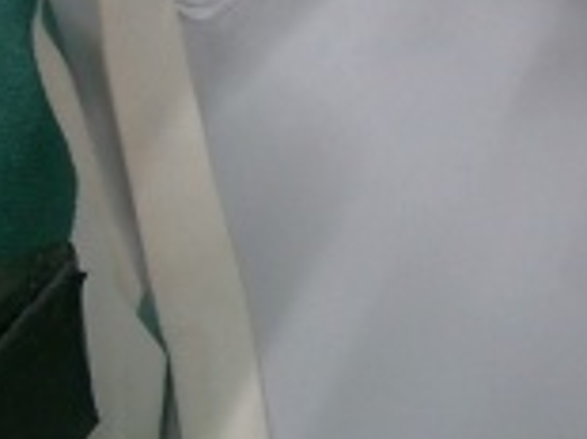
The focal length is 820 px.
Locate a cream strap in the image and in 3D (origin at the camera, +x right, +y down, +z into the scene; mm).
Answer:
(160, 153), at (-36, -18, 233)

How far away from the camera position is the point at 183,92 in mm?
240

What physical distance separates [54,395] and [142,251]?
0.440ft

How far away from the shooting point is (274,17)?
273 millimetres

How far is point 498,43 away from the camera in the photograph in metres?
0.28

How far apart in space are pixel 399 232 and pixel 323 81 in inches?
2.25

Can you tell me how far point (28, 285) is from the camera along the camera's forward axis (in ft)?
0.28

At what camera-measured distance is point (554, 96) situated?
266 millimetres

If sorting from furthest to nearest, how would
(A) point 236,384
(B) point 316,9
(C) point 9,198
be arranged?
1. (B) point 316,9
2. (A) point 236,384
3. (C) point 9,198

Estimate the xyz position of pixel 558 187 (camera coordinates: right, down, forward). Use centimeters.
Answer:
(8.2, -1.0, 24.9)

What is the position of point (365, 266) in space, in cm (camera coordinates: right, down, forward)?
(2.1, 1.3, 23.1)

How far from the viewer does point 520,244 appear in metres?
0.24

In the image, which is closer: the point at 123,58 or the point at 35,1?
the point at 35,1

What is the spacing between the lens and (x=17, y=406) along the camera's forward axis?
0.08m

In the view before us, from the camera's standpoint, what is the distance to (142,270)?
0.717 ft

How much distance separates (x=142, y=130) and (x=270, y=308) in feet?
0.20

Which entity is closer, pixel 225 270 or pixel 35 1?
pixel 35 1

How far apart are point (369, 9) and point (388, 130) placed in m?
0.05
